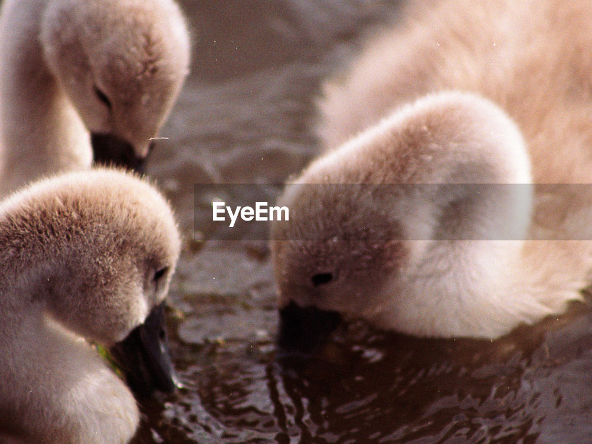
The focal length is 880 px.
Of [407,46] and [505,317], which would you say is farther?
[407,46]

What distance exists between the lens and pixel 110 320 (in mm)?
2575

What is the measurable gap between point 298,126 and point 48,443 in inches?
93.4

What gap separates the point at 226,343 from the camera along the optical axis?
3.27 metres

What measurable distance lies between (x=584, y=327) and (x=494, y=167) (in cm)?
73

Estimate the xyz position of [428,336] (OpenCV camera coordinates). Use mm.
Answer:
(474, 408, 3134)

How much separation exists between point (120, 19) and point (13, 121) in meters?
0.68

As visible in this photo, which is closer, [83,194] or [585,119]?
[83,194]

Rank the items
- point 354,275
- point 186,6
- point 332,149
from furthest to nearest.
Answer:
1. point 186,6
2. point 332,149
3. point 354,275

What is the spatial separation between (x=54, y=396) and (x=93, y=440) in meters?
0.18

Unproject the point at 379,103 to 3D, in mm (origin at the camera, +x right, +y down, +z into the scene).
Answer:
(349, -495, 3658)

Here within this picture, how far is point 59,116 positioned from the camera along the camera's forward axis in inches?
136

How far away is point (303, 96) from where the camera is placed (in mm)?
4656

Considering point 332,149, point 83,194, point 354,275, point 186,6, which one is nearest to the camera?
point 83,194

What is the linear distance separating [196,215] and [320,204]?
4.15ft

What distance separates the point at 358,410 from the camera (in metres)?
2.93

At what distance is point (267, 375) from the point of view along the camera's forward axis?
310 cm

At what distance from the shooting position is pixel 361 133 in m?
3.15

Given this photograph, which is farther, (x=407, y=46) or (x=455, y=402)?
(x=407, y=46)

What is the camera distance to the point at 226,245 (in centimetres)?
384

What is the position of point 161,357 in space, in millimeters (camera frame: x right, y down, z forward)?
(-429, 433, 2814)

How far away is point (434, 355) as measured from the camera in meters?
3.15

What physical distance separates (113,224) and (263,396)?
0.90 metres
